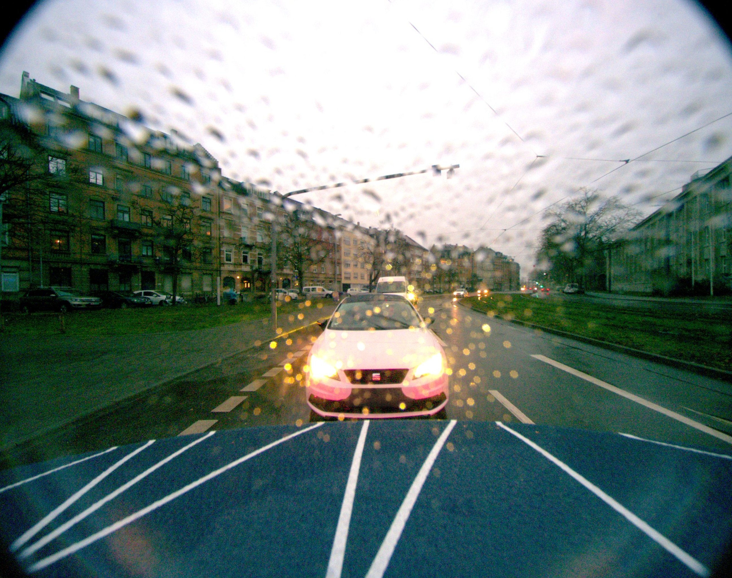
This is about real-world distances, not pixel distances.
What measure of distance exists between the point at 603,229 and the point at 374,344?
55811 millimetres

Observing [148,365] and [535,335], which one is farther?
[535,335]

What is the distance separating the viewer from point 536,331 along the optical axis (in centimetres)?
875

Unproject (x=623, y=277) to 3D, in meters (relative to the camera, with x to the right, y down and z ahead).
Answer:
(57.81, -3.21, 58.01)

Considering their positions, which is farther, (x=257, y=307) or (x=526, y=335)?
(x=257, y=307)

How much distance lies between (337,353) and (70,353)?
7.99 meters

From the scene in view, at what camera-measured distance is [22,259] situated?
22.3 m

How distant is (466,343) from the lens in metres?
7.61

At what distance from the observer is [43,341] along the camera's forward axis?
7967mm

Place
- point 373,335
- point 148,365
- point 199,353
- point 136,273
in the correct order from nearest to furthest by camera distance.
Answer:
point 373,335 < point 148,365 < point 199,353 < point 136,273

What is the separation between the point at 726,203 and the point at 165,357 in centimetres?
4400

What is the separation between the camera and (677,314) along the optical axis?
12660 millimetres

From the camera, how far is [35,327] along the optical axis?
10938mm

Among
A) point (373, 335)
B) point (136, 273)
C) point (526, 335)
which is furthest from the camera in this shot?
point (136, 273)

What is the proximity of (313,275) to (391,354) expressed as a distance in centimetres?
4923

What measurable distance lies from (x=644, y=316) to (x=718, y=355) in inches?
349

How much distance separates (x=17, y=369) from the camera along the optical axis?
529cm

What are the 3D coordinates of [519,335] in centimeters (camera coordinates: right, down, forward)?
(504, 143, 850)

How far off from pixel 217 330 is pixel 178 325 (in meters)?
3.06

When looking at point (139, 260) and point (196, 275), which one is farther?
point (196, 275)

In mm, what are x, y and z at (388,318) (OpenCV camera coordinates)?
(396, 495, 4780)

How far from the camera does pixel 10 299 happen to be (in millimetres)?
21899

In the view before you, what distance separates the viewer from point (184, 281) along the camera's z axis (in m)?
32.8
